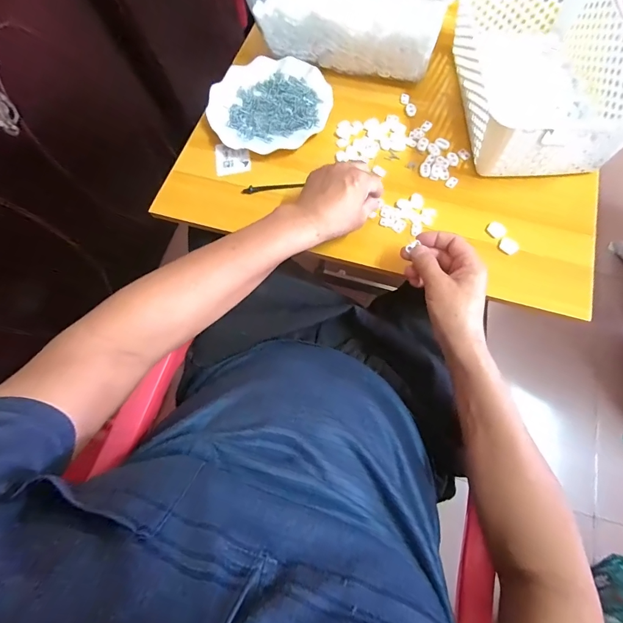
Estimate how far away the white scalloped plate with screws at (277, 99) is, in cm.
56.0
